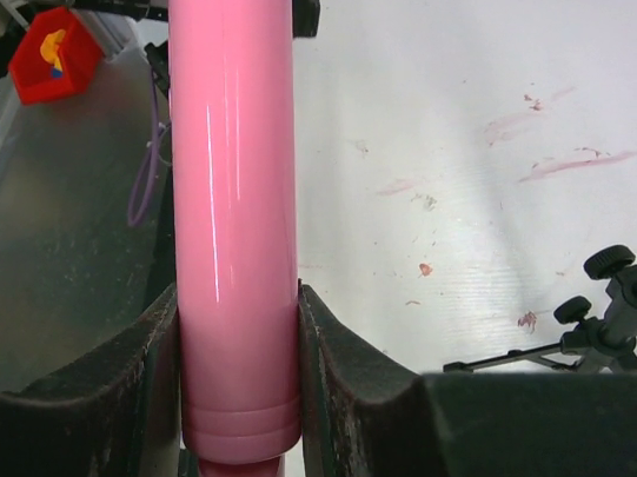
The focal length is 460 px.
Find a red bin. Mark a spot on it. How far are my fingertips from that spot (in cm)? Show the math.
Where the fingertips would meet: pixel (244, 294), depth ≈ 14.9 cm
Red bin: pixel (80, 54), depth ≈ 80.0 cm
Ahead = object depth - fingertip depth = 80.0 - 14.9 = 65.1 cm
Right of the fingertips ≈ -31.3 cm
Down from the fingertips ≈ -33.1 cm
Total distance = √(ahead² + right² + down²) = √(65.1² + (-31.3)² + (-33.1)²) = 79.5 cm
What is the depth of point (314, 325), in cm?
10.4
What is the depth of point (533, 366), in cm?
35.6
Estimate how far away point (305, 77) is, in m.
0.619
